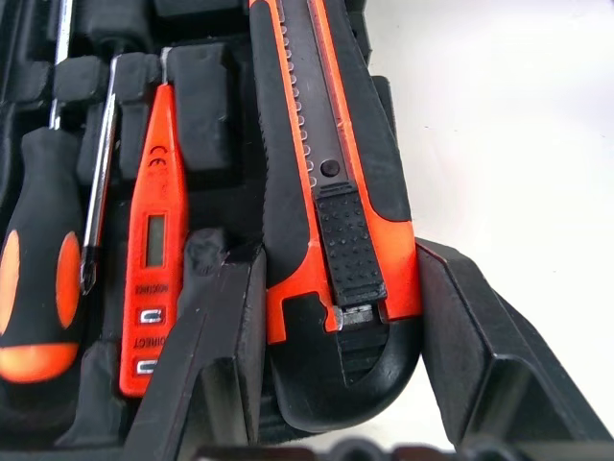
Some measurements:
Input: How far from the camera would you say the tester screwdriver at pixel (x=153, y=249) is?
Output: 12 cm from the camera.
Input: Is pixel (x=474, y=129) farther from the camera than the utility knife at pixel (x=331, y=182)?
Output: yep
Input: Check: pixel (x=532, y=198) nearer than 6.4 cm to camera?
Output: nope
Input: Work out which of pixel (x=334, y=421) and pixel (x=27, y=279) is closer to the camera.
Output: Pixel (x=334, y=421) is the nearer one.
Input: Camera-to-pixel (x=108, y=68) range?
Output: Depth: 14 cm.
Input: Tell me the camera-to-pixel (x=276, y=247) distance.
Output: I'd say 9 cm.
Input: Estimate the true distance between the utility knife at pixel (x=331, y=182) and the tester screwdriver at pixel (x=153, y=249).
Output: Approximately 6 cm.
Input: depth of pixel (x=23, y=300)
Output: I'd estimate 11 cm.
